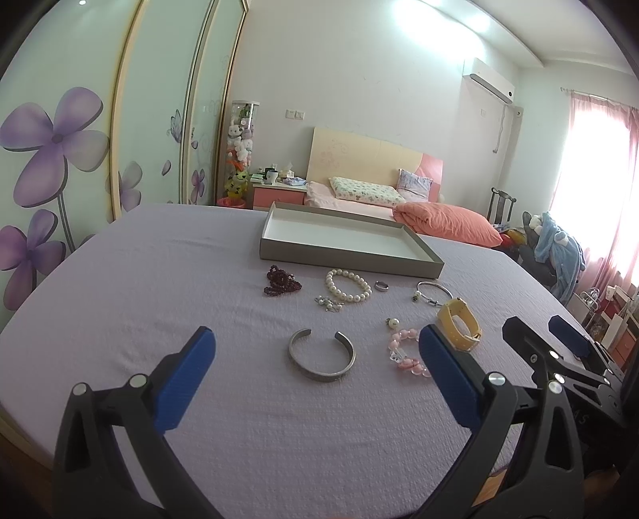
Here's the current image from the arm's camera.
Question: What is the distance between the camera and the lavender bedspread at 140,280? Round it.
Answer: 11 inches

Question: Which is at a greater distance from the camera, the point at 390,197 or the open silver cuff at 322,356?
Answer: the point at 390,197

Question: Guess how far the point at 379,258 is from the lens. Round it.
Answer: 15 inches

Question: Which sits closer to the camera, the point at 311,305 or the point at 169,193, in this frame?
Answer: the point at 311,305

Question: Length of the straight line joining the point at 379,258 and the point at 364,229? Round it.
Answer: 8 inches

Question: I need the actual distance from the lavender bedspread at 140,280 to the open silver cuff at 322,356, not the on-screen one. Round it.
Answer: 10 inches

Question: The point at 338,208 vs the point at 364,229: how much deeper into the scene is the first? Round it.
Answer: 46 inches

